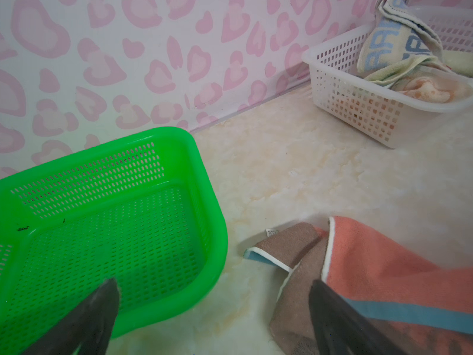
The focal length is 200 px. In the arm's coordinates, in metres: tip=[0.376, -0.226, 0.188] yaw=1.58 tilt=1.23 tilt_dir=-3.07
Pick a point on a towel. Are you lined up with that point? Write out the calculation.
Towel: pixel (434, 308)
Going straight down, the gripper lands at: (237, 341)
Error right in the picture ~ 0.189 m
Error up in the picture ~ 0.014 m
Picture right, in the arm's axes = (cos(yaw), sin(yaw)) = (cos(1.58), sin(1.58)) = (-0.009, 1.000)
Picture up, in the arm's axes = (-sin(yaw), cos(yaw)) = (-1.000, -0.009)
Move = error right * picture right + error up * picture up = 0.189 * (-0.009, 1.000) + 0.014 * (-1.000, -0.009) = (-0.016, 0.189) m
New position = tip + move = (0.376, -0.226) + (-0.016, 0.189) = (0.360, -0.037) m
Distance to move = sqrt((-0.016)**2 + 0.189**2) = 0.190 m
Lined up (within 0.02 m)? 0.190 >= 0.02, so no
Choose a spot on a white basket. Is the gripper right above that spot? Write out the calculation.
White basket: pixel (391, 116)
Going straight down, the gripper lands at: (237, 341)
Error right in the picture ~ 0.268 m
Error up in the picture ~ 0.246 m
Picture right, in the arm's axes = (cos(yaw), sin(yaw)) = (cos(1.58), sin(1.58)) = (-0.009, 1.000)
Picture up, in the arm's axes = (-sin(yaw), cos(yaw)) = (-1.000, -0.009)
Move = error right * picture right + error up * picture up = 0.268 * (-0.009, 1.000) + 0.246 * (-1.000, -0.009) = (-0.248, 0.266) m
New position = tip + move = (0.376, -0.226) + (-0.248, 0.266) = (0.128, 0.040) m
Distance to move = sqrt((-0.248)**2 + 0.266**2) = 0.364 m
Lined up (within 0.02 m)? 0.364 >= 0.02, so no
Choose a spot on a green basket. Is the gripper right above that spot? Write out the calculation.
Green basket: pixel (115, 211)
Going straight down, the gripper lands at: (237, 341)
Error right in the picture ~ -0.202 m
Error up in the picture ~ 0.178 m
Picture right, in the arm's axes = (cos(yaw), sin(yaw)) = (cos(1.58), sin(1.58)) = (-0.009, 1.000)
Picture up, in the arm's axes = (-sin(yaw), cos(yaw)) = (-1.000, -0.009)
Move = error right * picture right + error up * picture up = -0.202 * (-0.009, 1.000) + 0.178 * (-1.000, -0.009) = (-0.176, -0.204) m
New position = tip + move = (0.376, -0.226) + (-0.176, -0.204) = (0.200, -0.430) m
Distance to move = sqrt((-0.176)**2 + (-0.204)**2) = 0.269 m
Lined up (within 0.02 m)? 0.269 >= 0.02, so no
